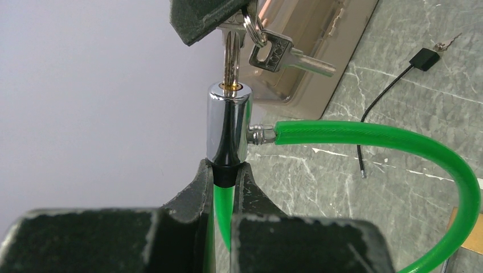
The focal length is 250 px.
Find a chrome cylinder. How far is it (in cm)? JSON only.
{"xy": [228, 102], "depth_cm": 10.9}
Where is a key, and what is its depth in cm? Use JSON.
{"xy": [284, 55], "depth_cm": 11.2}
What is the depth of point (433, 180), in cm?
35.4
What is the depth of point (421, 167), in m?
0.374
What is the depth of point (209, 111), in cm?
11.6
